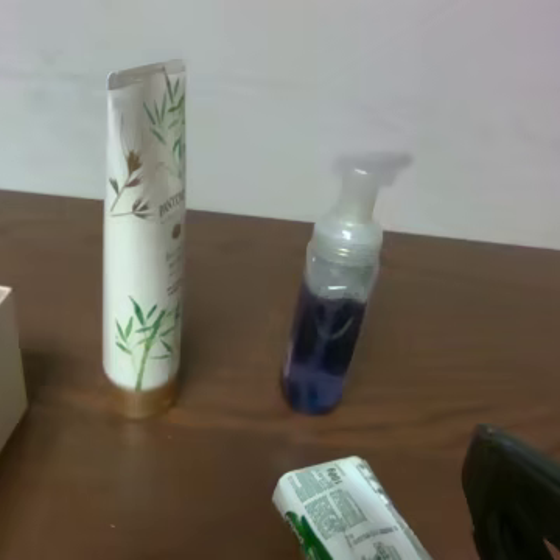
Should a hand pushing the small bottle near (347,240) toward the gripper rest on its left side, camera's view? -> No
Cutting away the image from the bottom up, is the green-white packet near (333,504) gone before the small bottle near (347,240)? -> Yes
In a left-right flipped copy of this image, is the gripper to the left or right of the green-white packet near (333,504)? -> Right
